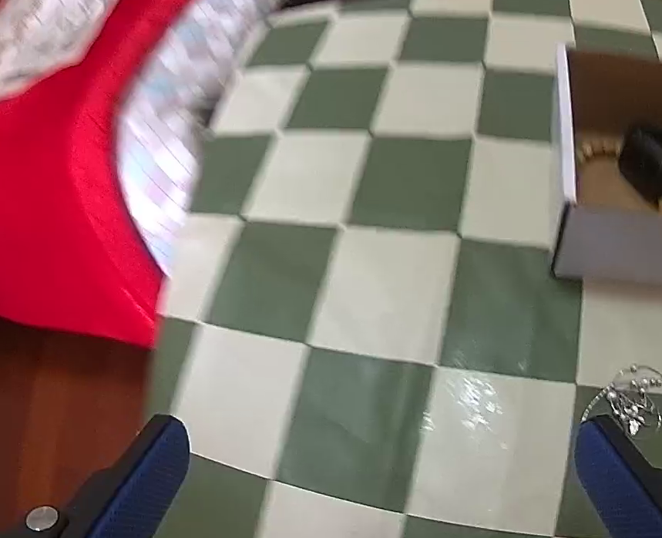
camera to the red-quilted bed at (13, 128) distance pls
No need to be exact.
422mm

camera to the spot at (439, 186) distance pls
No need to be exact.
300mm

camera to the spot at (653, 286) distance pls
No need to be exact.
228mm

camera to the spot at (432, 299) distance pls
No need to be exact.
267mm

camera to the spot at (485, 241) distance pls
No need to be exact.
273mm

camera to the spot at (61, 73) distance pls
No need to be exact.
432mm

What distance is the spot at (149, 504) from the camera at? No need to be exact.
86mm

Has the spot at (433, 321) got more than 640mm of space between it and the camera?
no

